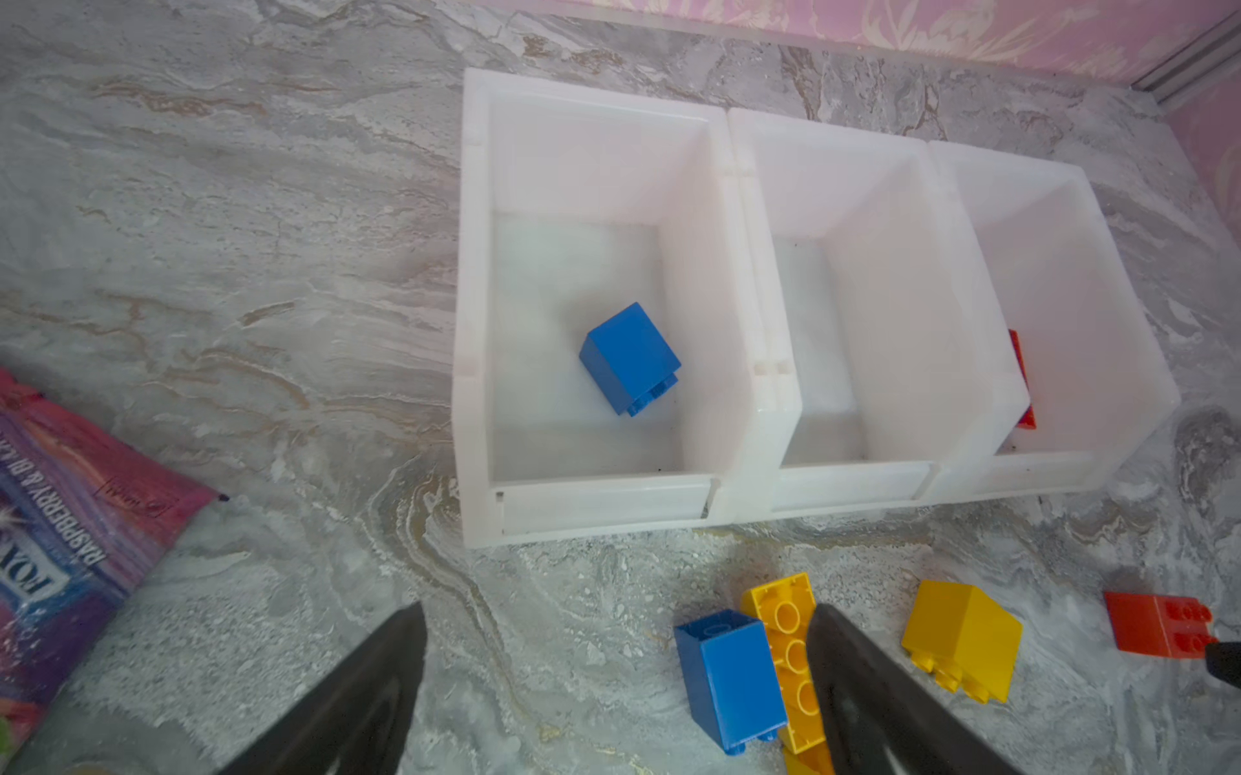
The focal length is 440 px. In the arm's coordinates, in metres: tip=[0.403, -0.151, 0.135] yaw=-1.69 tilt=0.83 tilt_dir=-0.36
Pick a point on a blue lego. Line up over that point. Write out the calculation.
Blue lego: at (631, 357)
Spot straight below the gripper: (552, 581)
Offset right in the picture ≈ 0.030 m
Offset up in the picture ≈ 0.094 m
Picture right, in the arm's axes = (cos(yaw), sin(yaw)) = (cos(-1.69), sin(-1.69)) = (-0.119, -0.993)
Picture up, in the arm's axes = (-sin(yaw), cos(yaw)) = (0.993, -0.119)
Move = offset right × picture right + offset up × picture up = 0.030 × (-0.119, -0.993) + 0.094 × (0.993, -0.119) = (0.090, -0.041) m
New position = tip + move = (0.403, -0.151) + (0.090, -0.041) = (0.493, -0.192) m
Distance to move = √(0.090² + (-0.041)²) = 0.099 m
Lined up before the move (within 0.02 m)? 0.099 ≥ 0.02, so no
